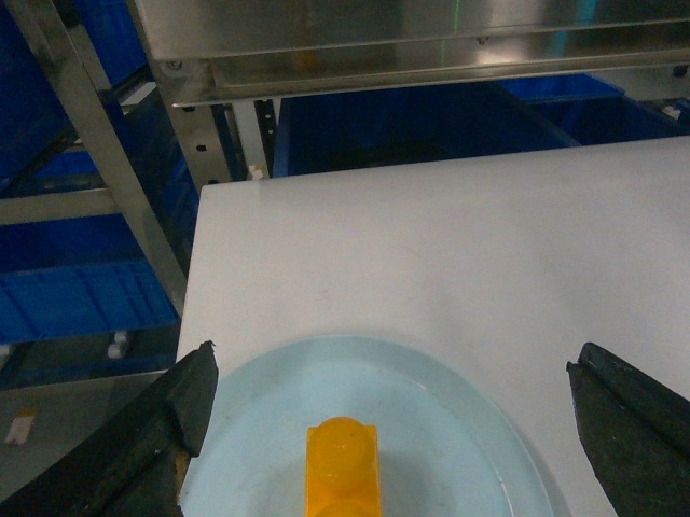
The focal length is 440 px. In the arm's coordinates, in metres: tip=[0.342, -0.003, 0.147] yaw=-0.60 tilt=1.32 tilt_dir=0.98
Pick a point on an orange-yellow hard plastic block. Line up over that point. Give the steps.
Orange-yellow hard plastic block: at (343, 487)
Spot straight below the gripper: (388, 500)
Gap right in the image ≈ -0.018 m
Gap up in the image ≈ 0.003 m
Image right, in the arm's axes = (cos(yaw), sin(yaw)) = (cos(-0.60), sin(-0.60)) = (0.825, -0.565)
Image up, in the arm's axes = (-sin(yaw), cos(yaw)) = (0.565, 0.825)
Move = gap right × image right + gap up × image up = -0.018 × (0.825, -0.565) + 0.003 × (0.565, 0.825) = (-0.013, 0.013) m
Target = tip + move = (0.342, -0.003) + (-0.013, 0.013) = (0.329, 0.010) m
Length of the move = √((-0.013)² + 0.013²) = 0.018 m
Lined up before moving (within 0.02 m)? 0.018 < 0.02, so yes
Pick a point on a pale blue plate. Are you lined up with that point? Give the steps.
Pale blue plate: at (454, 457)
Spot straight below the gripper: (388, 500)
Gap right in the image ≈ 0.035 m
Gap up in the image ≈ 0.030 m
Image right, in the arm's axes = (cos(yaw), sin(yaw)) = (cos(-0.60), sin(-0.60)) = (0.825, -0.565)
Image up, in the arm's axes = (-sin(yaw), cos(yaw)) = (0.565, 0.825)
Move = gap right × image right + gap up × image up = 0.035 × (0.825, -0.565) + 0.030 × (0.565, 0.825) = (0.046, 0.005) m
Target = tip + move = (0.342, -0.003) + (0.046, 0.005) = (0.388, 0.002) m
Length of the move = √(0.046² + 0.005²) = 0.046 m
Lined up (within 0.02 m)? 0.046 ≥ 0.02, so no
